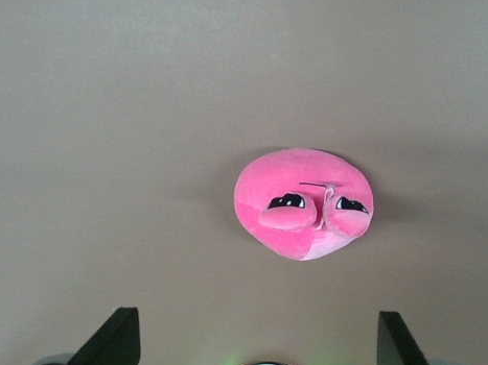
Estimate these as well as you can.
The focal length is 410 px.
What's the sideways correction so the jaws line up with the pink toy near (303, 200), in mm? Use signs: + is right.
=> 31
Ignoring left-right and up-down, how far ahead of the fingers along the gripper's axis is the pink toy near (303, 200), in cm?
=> 28.6
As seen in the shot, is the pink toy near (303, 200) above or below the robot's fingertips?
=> above
